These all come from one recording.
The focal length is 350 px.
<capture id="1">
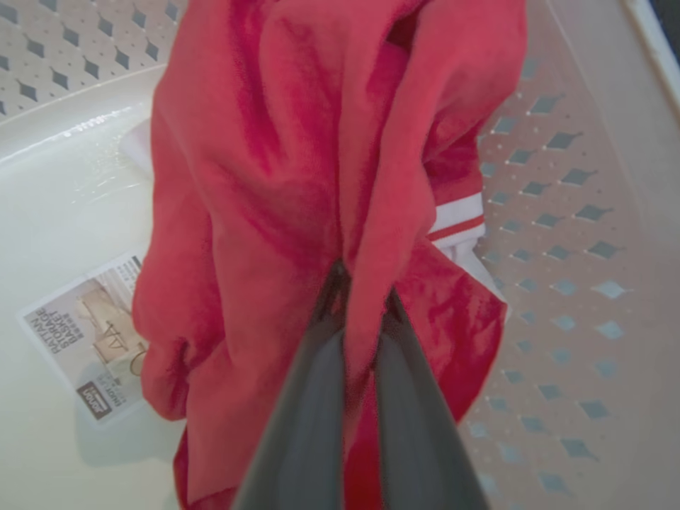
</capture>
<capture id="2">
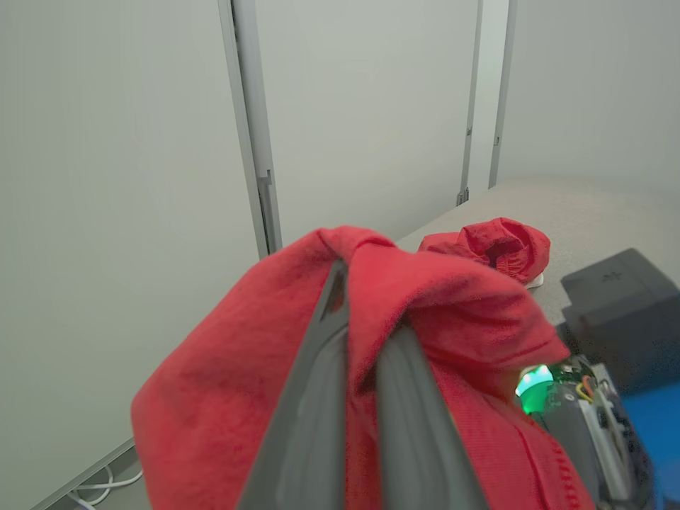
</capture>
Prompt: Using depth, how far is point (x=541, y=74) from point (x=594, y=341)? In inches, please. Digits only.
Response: 58.0

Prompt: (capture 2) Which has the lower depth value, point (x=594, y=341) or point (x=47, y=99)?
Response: point (x=594, y=341)

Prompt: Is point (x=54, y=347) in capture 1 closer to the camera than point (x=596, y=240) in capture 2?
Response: yes

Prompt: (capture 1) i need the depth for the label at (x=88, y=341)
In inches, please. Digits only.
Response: 6.3

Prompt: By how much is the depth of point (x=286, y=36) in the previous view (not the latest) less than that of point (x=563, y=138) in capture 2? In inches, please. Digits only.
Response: 44.8

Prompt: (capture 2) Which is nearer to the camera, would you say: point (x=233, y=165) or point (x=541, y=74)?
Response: point (x=233, y=165)

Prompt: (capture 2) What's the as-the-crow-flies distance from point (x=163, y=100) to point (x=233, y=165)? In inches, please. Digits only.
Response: 6.7

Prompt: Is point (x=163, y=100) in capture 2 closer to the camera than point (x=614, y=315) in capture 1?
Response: no

